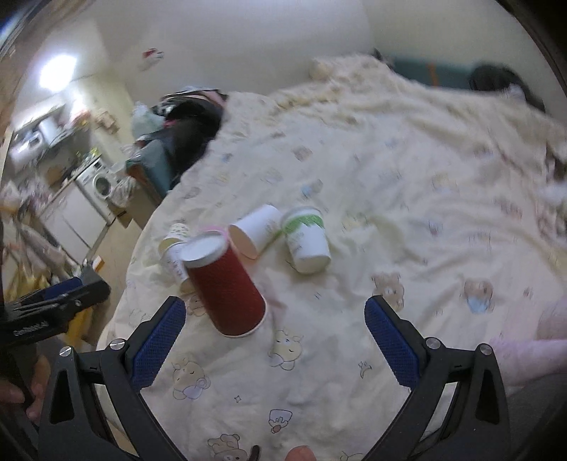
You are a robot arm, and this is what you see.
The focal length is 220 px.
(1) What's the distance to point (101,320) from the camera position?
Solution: About 111 centimeters
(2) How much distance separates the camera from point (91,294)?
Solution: About 111 centimeters
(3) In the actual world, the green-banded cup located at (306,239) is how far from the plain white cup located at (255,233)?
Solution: About 9 centimeters
